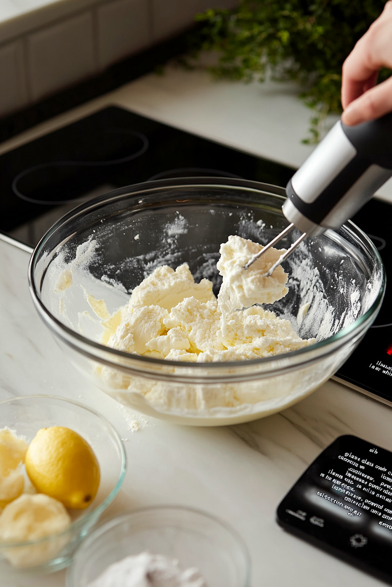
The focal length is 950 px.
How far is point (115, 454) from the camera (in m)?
0.66
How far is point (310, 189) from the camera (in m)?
0.63
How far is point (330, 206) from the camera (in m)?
0.63
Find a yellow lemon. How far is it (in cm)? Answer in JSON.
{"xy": [63, 467], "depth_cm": 61.8}
